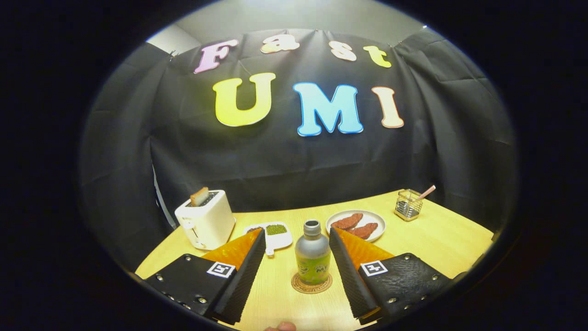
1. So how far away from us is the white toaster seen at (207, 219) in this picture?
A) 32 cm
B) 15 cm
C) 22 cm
A) 32 cm
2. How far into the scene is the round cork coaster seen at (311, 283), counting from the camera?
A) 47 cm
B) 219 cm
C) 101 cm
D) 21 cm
D) 21 cm
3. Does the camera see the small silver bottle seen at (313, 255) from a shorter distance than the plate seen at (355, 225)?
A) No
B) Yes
B) Yes
